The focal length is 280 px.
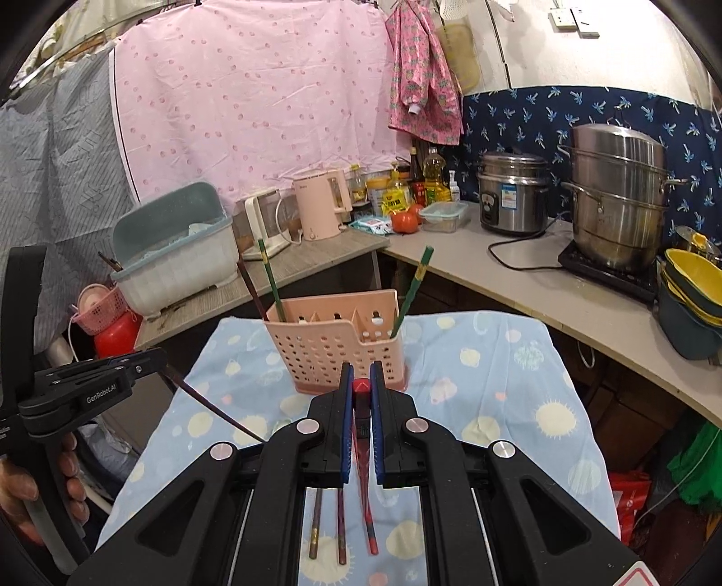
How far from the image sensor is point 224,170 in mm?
808

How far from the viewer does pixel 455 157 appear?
1.159 meters

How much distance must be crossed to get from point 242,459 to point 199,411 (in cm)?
47.1

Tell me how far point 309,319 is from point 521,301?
1.346 ft

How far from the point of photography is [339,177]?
85.9 cm

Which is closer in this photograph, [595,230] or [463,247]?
[595,230]

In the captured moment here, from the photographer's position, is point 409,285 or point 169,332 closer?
point 169,332

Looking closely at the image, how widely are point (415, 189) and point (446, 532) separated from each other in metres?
1.212

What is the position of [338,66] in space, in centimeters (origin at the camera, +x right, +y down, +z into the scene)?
(-10.6, -99.7, 86.3)

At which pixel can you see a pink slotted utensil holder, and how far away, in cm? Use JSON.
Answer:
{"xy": [338, 347], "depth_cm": 36.9}

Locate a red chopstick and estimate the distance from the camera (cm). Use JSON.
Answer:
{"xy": [361, 388], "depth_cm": 10.2}

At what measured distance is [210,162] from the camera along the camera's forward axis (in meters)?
0.766

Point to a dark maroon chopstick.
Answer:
(212, 405)

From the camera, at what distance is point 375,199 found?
41.91 inches

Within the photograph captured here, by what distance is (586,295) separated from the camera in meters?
0.469

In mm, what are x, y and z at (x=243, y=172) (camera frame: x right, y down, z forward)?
(-430, -471, 864)

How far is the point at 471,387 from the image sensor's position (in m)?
0.376

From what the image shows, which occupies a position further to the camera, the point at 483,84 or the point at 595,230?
the point at 483,84

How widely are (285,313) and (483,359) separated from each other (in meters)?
0.326

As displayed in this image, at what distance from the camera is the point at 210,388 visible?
46.7 cm
